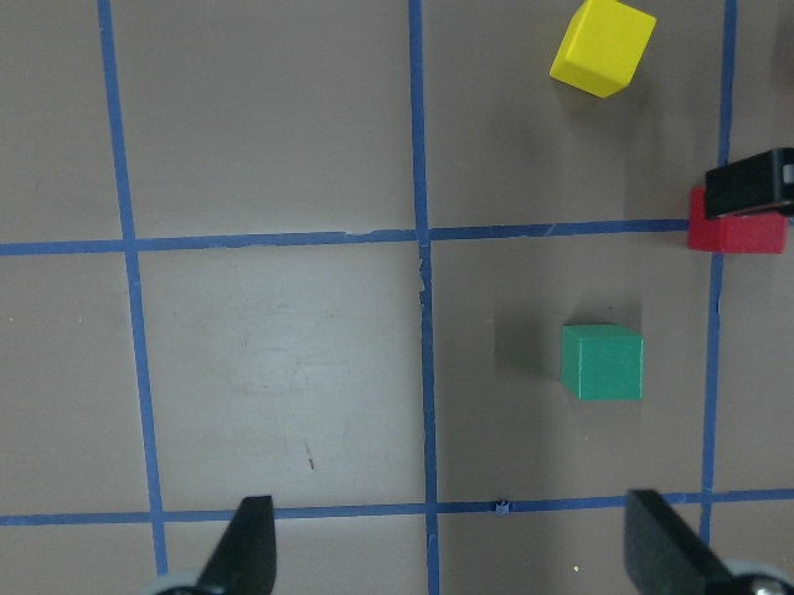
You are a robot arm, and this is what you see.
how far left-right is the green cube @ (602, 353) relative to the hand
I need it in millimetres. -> right 137 millimetres
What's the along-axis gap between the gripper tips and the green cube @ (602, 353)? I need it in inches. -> 10.7 inches
